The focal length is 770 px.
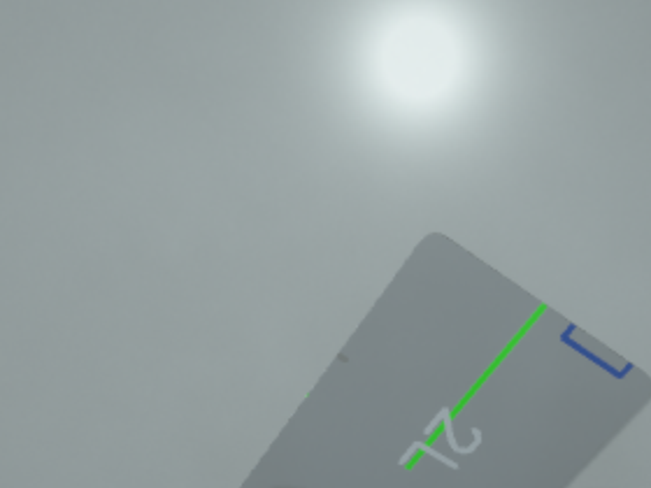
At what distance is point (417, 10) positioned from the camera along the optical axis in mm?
127

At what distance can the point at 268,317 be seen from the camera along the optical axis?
5.75 inches

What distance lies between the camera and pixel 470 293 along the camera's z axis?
0.139 m

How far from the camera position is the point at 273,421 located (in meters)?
0.153

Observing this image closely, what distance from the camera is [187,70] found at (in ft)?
0.439

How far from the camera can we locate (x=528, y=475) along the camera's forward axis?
14.9 centimetres

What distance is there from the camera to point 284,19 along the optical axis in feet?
0.425

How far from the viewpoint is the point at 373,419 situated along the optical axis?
14.9cm
